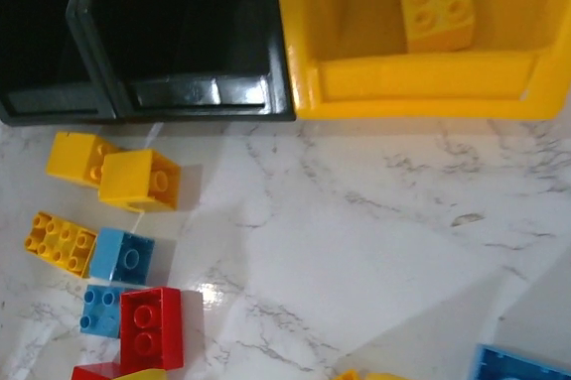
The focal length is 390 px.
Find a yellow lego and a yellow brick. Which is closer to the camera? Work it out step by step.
Yellow lego: pixel (60, 242), depth ≈ 27.1 cm
Yellow brick: pixel (439, 25), depth ≈ 19.4 cm
Comparison: 19.4 < 27.1
Answer: yellow brick
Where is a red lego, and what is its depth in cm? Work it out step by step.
Position in the image: (150, 312)
Edges: (121, 331), (182, 329)
Apparent size = √((182 - 121)² + (331 - 329)²) = 61 px
Real size ≈ 3.6 cm
Distance = focal length × real size / apparent size = 390 × 3.6 / 61 = 23.0 cm
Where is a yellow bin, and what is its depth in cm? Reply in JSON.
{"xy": [351, 64], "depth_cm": 18.6}
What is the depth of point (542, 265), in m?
0.181
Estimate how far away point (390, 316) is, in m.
0.201
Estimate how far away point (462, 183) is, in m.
0.201
